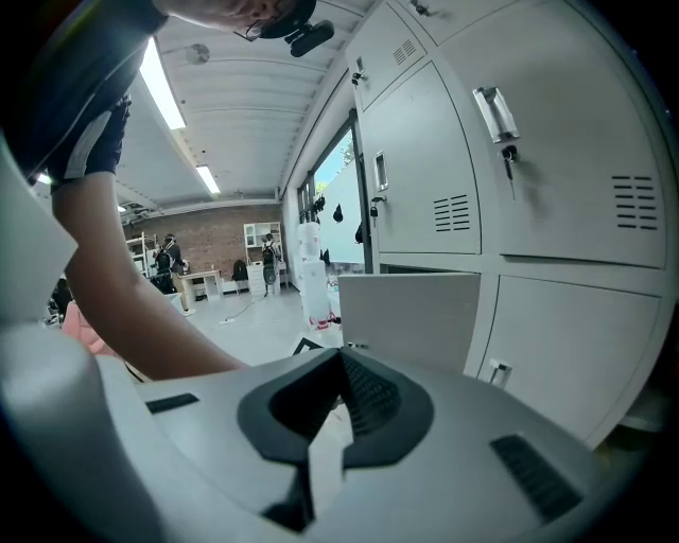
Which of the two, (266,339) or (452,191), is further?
(266,339)

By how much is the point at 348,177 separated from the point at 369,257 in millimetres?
1084

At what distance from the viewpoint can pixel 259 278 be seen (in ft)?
12.420

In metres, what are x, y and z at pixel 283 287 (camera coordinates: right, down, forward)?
(-1.627, 0.543, 4.345)

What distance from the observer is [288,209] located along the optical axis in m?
3.844

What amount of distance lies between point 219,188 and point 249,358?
3.389m

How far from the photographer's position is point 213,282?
3.505m

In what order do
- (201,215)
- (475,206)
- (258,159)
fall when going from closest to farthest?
(475,206) → (258,159) → (201,215)

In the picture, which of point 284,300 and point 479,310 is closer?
point 479,310

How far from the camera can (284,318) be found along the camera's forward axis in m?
2.328

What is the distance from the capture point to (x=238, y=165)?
8.532 feet

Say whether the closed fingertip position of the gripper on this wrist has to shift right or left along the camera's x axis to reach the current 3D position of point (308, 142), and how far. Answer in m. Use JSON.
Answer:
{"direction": "left", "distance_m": 0.497}

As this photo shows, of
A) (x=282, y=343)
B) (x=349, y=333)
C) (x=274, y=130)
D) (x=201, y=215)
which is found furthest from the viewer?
(x=201, y=215)

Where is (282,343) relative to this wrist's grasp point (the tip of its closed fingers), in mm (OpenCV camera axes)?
(-661, 797, 1558)

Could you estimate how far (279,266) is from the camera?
14.407 ft

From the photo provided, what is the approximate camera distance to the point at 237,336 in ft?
5.777

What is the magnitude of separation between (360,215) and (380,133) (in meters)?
1.455

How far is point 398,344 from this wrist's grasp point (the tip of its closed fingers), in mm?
236

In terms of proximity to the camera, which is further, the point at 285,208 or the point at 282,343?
the point at 285,208

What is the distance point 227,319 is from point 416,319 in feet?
9.624

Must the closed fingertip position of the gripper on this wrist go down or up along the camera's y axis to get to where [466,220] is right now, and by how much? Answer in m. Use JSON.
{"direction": "up", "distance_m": 0.135}

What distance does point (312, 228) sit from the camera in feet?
6.163

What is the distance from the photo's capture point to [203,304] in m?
2.971

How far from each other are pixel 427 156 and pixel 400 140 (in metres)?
0.093

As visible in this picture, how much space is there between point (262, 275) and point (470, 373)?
4.241 meters

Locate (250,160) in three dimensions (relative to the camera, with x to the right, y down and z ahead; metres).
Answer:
(-1.789, -2.144, 2.553)

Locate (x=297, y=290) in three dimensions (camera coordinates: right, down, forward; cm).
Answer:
(-113.3, 55.3, 403.1)
